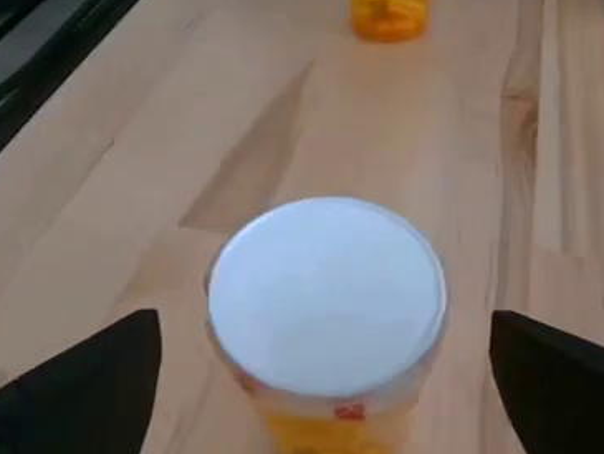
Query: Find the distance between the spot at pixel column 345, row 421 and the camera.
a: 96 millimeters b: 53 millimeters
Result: a
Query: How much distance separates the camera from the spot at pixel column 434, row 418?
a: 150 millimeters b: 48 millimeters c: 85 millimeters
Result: a
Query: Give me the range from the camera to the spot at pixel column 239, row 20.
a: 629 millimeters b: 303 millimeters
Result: b
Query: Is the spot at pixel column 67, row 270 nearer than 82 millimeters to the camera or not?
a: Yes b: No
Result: b
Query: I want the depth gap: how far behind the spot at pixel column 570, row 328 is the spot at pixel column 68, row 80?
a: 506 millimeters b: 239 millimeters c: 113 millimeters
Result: c
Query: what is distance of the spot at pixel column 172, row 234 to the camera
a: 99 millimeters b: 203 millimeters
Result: b
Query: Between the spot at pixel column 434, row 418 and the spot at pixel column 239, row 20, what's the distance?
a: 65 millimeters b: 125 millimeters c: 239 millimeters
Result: c
